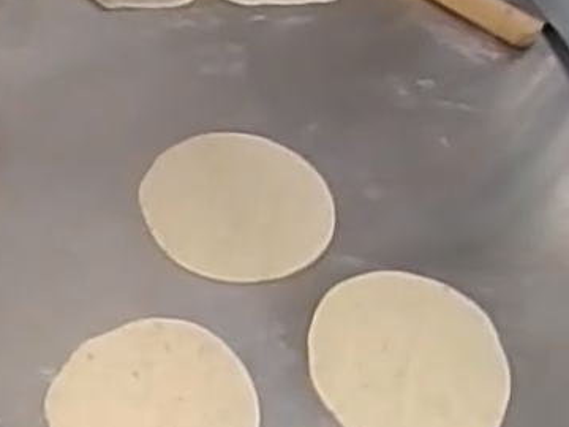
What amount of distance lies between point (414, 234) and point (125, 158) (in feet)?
0.688

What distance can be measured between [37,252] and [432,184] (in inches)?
11.14

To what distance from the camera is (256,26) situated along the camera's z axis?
2.755 ft

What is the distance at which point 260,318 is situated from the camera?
668mm

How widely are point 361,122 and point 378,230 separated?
9.7cm

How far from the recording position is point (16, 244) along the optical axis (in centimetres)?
69.4

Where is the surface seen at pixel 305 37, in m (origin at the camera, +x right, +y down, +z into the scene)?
(0.017, -0.143, 0.840)

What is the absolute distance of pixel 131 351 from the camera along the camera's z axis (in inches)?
24.96

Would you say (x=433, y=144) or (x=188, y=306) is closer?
(x=188, y=306)

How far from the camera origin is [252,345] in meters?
0.657

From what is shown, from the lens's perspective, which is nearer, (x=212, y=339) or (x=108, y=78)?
(x=212, y=339)

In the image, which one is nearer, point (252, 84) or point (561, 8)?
point (252, 84)

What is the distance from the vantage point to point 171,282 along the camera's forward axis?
67.3cm

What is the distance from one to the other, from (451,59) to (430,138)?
89 millimetres

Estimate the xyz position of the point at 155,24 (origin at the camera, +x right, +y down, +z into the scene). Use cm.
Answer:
(-10.3, -15.2, 81.7)

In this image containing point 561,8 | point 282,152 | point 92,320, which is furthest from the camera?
point 561,8

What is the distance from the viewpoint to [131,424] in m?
0.606

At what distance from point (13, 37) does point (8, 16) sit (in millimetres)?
22

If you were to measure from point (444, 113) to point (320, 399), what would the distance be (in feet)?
0.854

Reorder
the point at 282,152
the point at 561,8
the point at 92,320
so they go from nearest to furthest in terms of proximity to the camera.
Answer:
1. the point at 92,320
2. the point at 282,152
3. the point at 561,8

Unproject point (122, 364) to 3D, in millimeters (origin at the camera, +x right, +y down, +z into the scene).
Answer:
(-99, 92, 628)

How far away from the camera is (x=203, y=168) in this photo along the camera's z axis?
2.388 ft

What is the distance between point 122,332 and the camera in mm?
640
